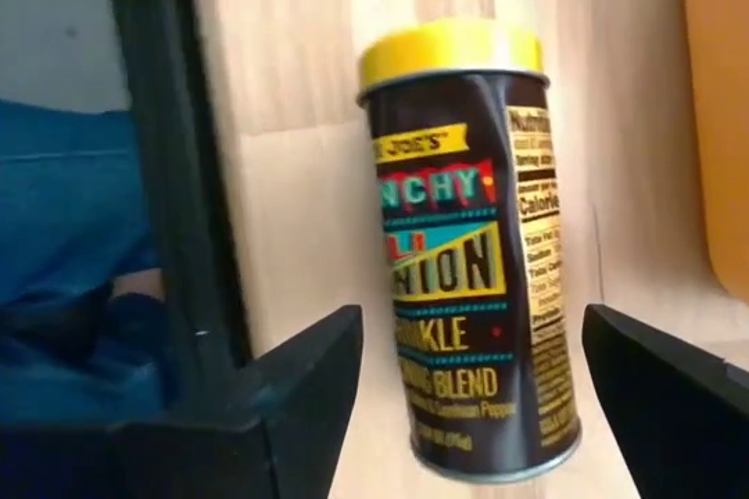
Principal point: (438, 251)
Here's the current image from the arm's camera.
Q: Please determine the vector pointing from the gripper's fingertips to the yellow lid, with components in centimeters along the camera axes (x right, y down, z forward).
A: (-0.7, -6.3, -1.1)
